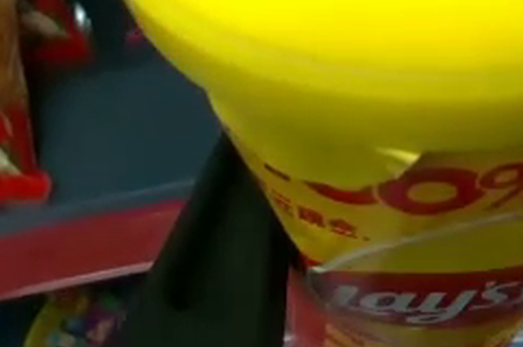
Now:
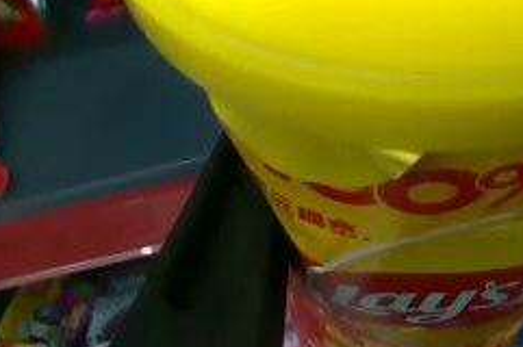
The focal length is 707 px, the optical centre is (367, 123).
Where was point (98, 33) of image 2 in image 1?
[136, 52]
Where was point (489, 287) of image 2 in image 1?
on the gripper
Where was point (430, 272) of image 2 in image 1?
on the gripper
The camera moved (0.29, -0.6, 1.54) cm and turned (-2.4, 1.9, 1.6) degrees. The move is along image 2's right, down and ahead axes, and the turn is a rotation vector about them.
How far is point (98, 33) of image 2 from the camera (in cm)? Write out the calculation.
Same point in image 1: (136, 52)
Lens distortion: small
Corrected for the turn = (136, 52) rotated by (2.4, -1.9, -1.6) degrees = (106, 28)
Disparity in x = 106 - 98 = 8 px, too small to triangulate
Depth by eye ≈ 50.0 cm
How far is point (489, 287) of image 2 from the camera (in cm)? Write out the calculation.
Same point in image 1: it moves with the camera, so can't triangulate
Depth by eye ≈ 8.6 cm
